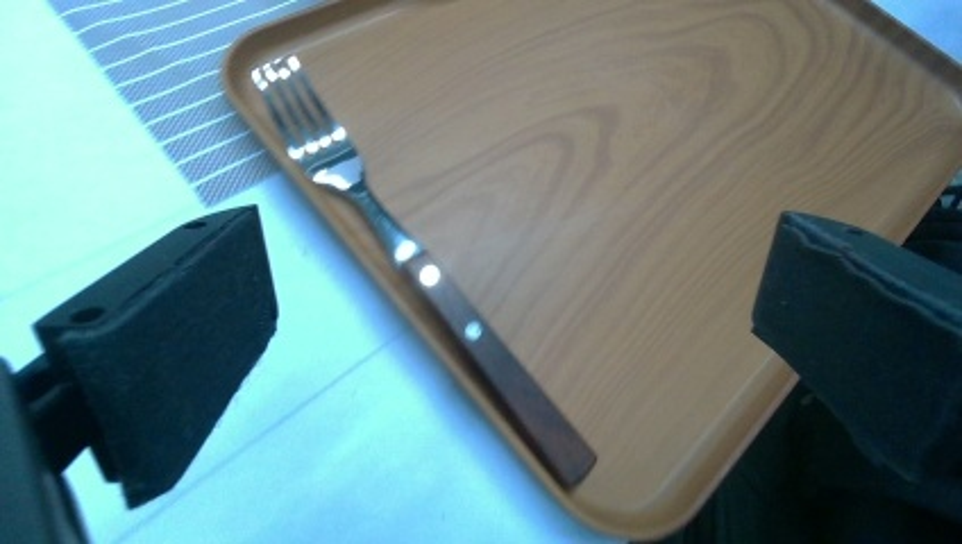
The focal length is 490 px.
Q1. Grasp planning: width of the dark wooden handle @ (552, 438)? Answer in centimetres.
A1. 1.4

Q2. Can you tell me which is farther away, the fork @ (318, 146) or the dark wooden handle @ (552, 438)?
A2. fork

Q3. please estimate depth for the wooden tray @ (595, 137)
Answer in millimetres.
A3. 240

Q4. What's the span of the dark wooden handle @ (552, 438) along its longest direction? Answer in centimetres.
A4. 10.1

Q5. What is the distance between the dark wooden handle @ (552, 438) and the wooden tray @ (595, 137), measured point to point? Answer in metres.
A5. 0.145

